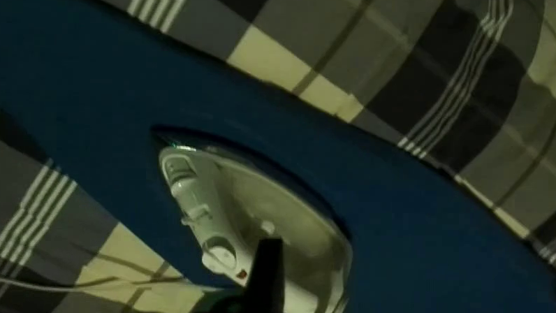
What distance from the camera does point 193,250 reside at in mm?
622

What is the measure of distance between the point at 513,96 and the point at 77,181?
0.50m

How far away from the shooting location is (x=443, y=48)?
53.2 centimetres

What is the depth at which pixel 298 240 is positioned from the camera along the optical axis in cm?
55.0

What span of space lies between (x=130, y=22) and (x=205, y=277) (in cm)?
31.5

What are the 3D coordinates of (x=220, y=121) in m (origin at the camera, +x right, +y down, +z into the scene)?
(-0.058, -0.035, 0.534)

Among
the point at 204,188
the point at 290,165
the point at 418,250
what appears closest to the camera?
the point at 204,188

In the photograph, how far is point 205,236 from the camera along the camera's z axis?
468 mm

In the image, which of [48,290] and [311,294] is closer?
[311,294]

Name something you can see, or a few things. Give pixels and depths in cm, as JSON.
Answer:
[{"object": "round white dial", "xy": [220, 256], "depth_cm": 45.6}]

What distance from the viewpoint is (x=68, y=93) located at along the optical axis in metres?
0.52

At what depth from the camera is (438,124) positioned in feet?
1.84

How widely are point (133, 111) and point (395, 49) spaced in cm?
27.1

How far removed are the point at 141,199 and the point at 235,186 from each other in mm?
126

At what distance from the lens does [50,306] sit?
667 mm

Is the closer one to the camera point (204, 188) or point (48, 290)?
point (204, 188)

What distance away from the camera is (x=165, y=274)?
0.66m

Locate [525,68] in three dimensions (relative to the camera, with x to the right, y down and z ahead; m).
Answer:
(0.293, -0.105, 0.588)
